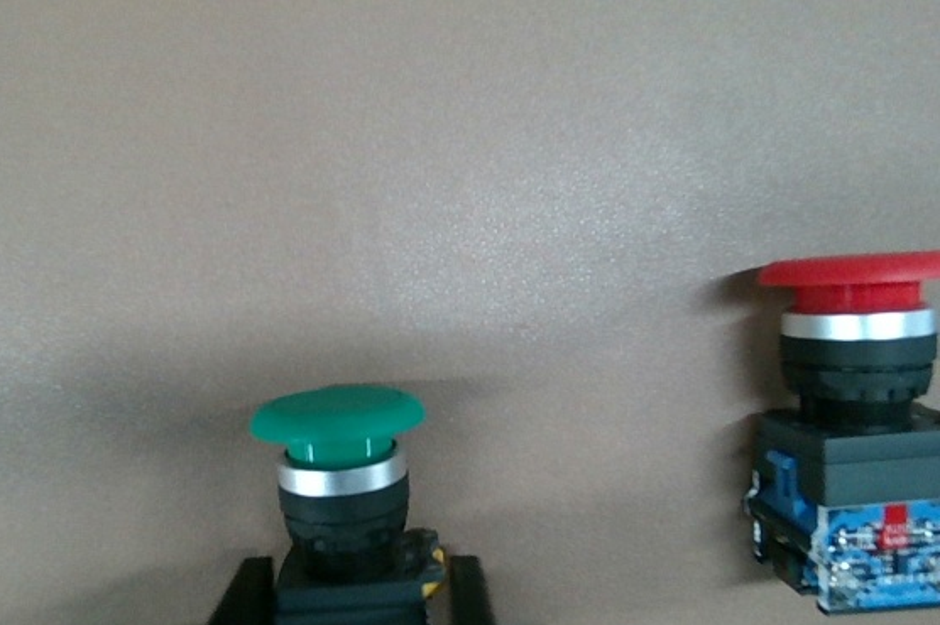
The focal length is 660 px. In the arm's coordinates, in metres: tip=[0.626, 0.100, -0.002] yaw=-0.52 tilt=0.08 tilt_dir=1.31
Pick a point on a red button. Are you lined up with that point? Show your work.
Red button: at (847, 434)
Going straight down, the gripper lands at: (359, 590)
Gap right in the image ≈ 0.107 m
Gap up in the image ≈ 0.041 m
Image right, in the arm's axes = (cos(yaw), sin(yaw)) = (cos(-0.52), sin(-0.52)) = (0.868, -0.497)
Image up, in the arm's axes = (-sin(yaw), cos(yaw)) = (0.497, 0.868)
Move = gap right × image right + gap up × image up = 0.107 × (0.868, -0.497) + 0.041 × (0.497, 0.868) = (0.113, -0.018) m
Goal = tip + move = (0.626, 0.100) + (0.113, -0.018) = (0.739, 0.082) m
Distance to move = √(0.113² + (-0.018)²) = 0.114 m
Lined up (within 0.02 m)? 0.114 ≥ 0.02, so no
